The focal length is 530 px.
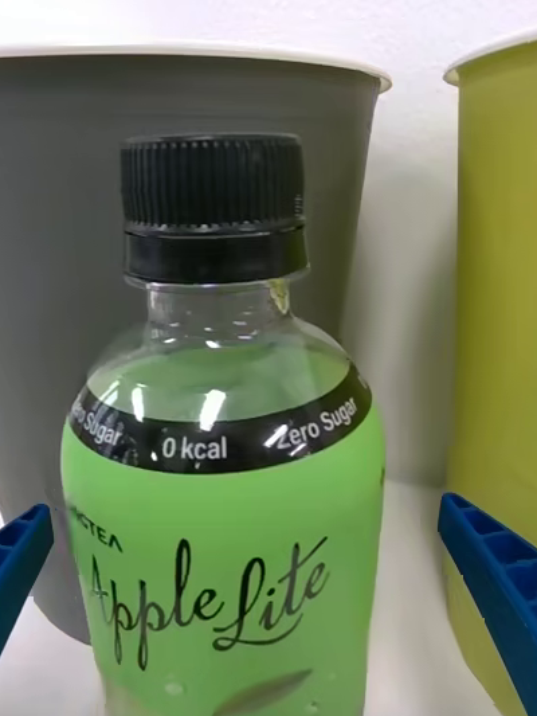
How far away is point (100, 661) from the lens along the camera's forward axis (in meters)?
0.102

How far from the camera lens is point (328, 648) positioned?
9.3 cm

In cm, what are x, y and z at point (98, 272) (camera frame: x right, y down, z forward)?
(-4.6, -2.3, 14.1)

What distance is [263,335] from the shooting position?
8.8cm

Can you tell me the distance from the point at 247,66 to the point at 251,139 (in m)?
0.064

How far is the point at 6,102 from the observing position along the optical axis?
119 millimetres

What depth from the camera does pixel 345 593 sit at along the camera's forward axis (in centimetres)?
9.2

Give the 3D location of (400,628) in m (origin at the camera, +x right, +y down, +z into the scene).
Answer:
(0.061, 0.125, 0.244)

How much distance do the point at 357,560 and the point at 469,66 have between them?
0.487 feet

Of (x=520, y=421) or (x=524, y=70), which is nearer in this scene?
(x=524, y=70)

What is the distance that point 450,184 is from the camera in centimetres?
27.1

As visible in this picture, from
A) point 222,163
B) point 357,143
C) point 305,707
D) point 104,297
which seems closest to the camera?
point 222,163

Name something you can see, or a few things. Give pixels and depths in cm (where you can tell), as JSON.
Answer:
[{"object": "gray bin", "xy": [20, 267], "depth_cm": 14.1}, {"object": "light green bin", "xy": [517, 335], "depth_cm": 15.6}, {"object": "green-labelled clear bottle", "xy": [228, 548]}]

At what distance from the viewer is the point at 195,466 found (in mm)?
77

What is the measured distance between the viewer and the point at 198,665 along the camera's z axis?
0.086 m

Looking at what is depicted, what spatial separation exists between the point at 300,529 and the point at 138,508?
2.5 cm

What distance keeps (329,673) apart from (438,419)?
250mm

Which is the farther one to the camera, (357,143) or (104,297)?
(357,143)
